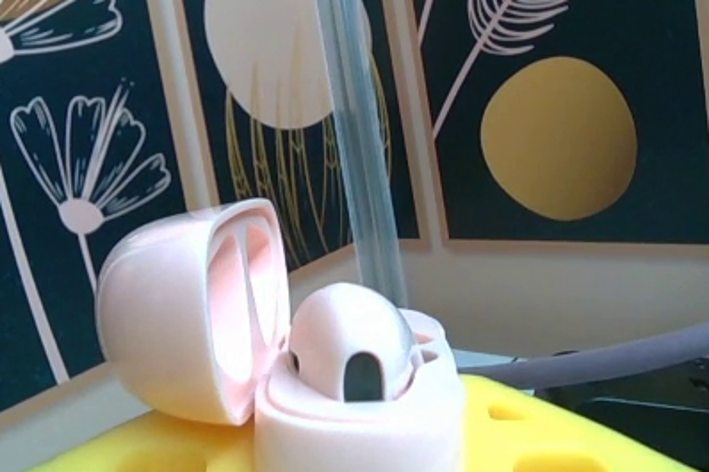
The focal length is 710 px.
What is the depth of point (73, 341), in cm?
61.2
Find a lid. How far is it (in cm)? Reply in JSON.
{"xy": [191, 305], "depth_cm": 6.7}
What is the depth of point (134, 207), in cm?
66.7
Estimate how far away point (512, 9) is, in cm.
77.2
